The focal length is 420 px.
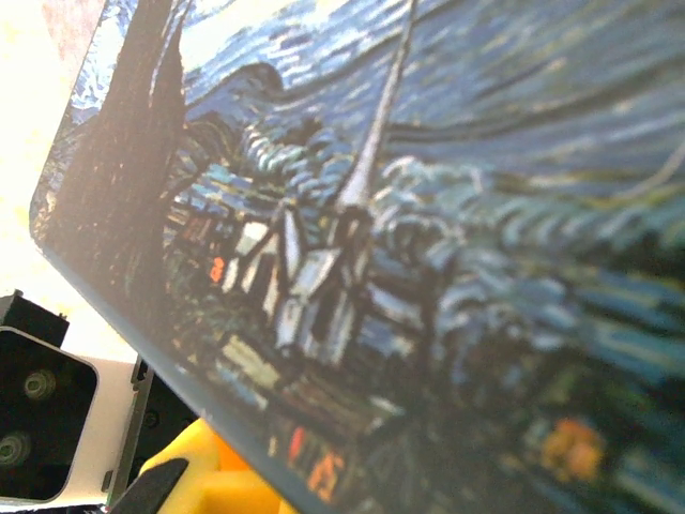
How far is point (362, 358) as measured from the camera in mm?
63

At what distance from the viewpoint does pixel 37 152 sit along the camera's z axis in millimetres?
541

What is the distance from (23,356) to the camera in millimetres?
130

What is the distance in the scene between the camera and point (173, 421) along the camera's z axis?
0.160 metres

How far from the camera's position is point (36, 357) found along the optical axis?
5.26 inches

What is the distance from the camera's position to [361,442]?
6.1 centimetres

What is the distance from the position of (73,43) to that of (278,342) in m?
0.490

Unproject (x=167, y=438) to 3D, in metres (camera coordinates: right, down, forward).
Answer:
(-0.068, 0.070, 0.157)

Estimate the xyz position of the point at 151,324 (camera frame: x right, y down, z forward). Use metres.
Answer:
(-0.041, 0.015, 0.088)

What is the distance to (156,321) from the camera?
0.286 feet

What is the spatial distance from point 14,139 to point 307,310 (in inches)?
24.90

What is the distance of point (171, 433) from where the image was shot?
159 millimetres

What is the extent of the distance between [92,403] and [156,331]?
0.090 m

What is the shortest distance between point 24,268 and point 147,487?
618mm

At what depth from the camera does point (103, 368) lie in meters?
0.153

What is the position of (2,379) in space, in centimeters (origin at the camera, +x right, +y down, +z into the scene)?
(-10.5, 3.8, 12.6)

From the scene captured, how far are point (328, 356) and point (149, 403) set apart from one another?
4.69 inches
